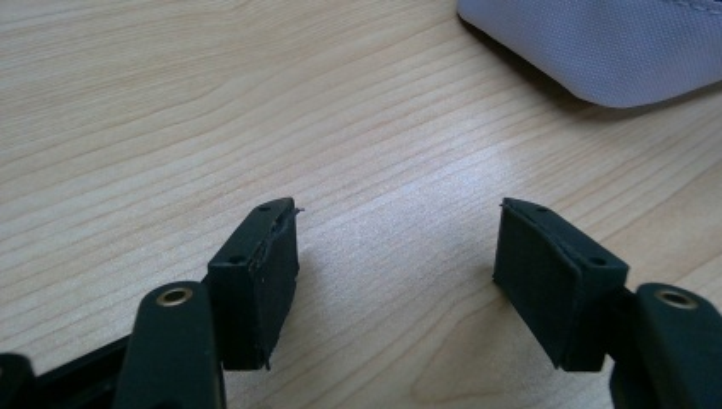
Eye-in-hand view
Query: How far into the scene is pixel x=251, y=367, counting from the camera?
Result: 0.070 m
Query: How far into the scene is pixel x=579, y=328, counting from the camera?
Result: 0.065 m
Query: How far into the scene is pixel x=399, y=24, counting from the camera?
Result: 0.165 m
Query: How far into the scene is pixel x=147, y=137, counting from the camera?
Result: 0.132 m
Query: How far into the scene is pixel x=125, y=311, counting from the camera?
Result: 0.101 m
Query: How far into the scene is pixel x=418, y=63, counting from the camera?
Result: 0.152 m
